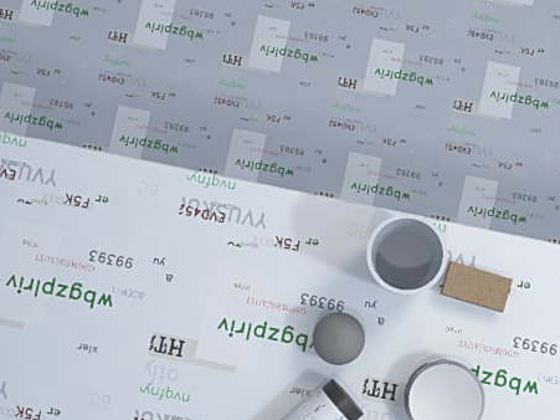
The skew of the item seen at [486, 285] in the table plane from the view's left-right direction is 17 deg.
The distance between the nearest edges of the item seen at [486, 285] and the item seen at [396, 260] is 0.012 metres.
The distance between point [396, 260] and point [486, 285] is 0.102 metres.
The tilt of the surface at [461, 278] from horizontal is 0 deg.
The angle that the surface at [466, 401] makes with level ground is 0 deg.
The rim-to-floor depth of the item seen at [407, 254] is 0.099 metres.
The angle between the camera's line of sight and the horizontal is 81 deg.
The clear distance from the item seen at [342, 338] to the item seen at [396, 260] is 0.044 metres.
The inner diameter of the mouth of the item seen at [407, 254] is 0.072 metres.
